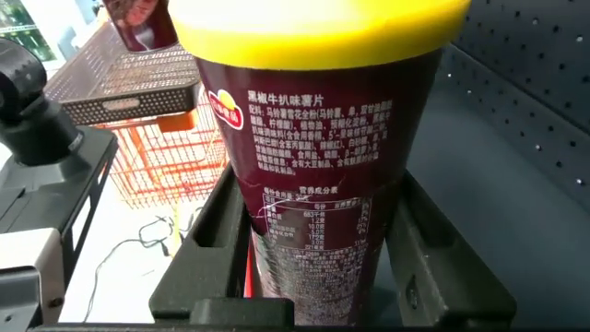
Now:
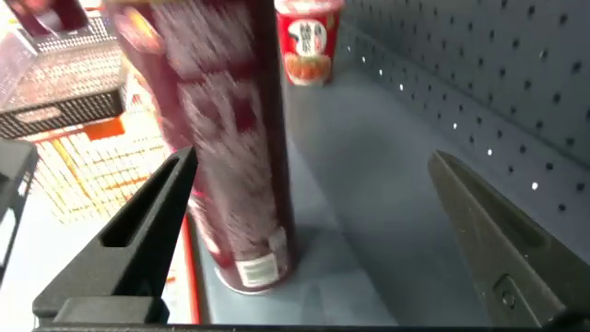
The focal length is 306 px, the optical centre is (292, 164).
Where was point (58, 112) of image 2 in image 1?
[138, 103]
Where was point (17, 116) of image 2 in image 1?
[103, 104]
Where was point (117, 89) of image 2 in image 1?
[191, 86]
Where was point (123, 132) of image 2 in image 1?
[191, 127]
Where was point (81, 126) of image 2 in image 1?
[155, 118]
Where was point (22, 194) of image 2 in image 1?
[100, 182]
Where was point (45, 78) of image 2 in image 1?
[130, 68]
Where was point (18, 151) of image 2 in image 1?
[102, 141]
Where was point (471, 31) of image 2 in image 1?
out of view
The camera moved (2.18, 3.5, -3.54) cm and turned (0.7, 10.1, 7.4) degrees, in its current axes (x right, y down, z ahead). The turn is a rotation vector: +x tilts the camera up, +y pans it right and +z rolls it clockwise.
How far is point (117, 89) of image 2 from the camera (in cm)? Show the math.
Match in image 1: (191, 86)
Lens distortion: small
Without the rotation = (191, 86) rotated by (-0.7, -10.1, -7.4) degrees = (117, 102)
Disparity in y = 102 - 89 = 13 px
Pixels from centre = 102 - 164 = -62 px
Depth = (focal length * move down - pixels from centre * move ahead) / disparity = (306 * 3.5 - (-62) * (-3.54)) / 13 = (1071 - 219.48) / 13 = 851.52 / 13 = 65.5 cm
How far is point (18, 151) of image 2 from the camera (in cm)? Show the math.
Match in image 1: (102, 141)
Lens distortion: small
Without the rotation = (102, 141) rotated by (-0.7, -10.1, -7.4) degrees = (16, 174)
Disparity in y = 174 - 151 = 23 px
Pixels from centre = 174 - 164 = 10 px
Depth = (focal length * move down - pixels from centre * move ahead) / disparity = (306 * 3.5 - 10 * (-3.54)) / 23 = (1071 - (-35.4)) / 23 = 1106.4 / 23 = 48.1 cm
